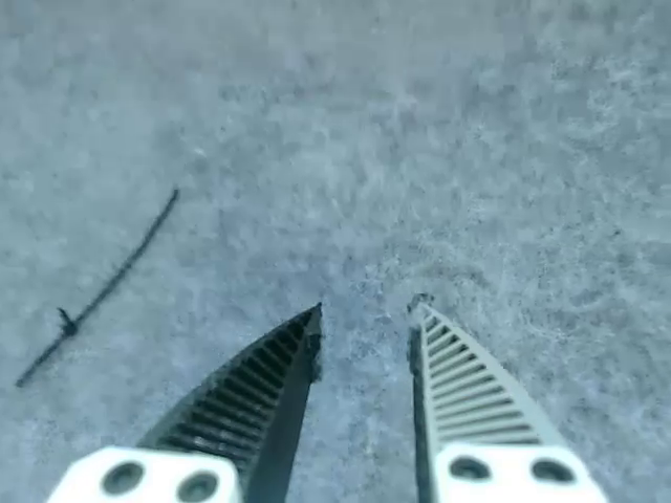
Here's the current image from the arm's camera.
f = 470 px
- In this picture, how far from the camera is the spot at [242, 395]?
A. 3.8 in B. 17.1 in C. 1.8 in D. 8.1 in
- A. 3.8 in
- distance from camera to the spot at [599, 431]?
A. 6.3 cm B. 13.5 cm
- B. 13.5 cm
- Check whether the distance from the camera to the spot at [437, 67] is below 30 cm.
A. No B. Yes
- B. Yes
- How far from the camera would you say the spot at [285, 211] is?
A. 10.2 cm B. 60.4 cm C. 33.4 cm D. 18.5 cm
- D. 18.5 cm
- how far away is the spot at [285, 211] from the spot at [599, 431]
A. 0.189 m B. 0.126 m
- B. 0.126 m
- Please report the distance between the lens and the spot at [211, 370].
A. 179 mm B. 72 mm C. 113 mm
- A. 179 mm
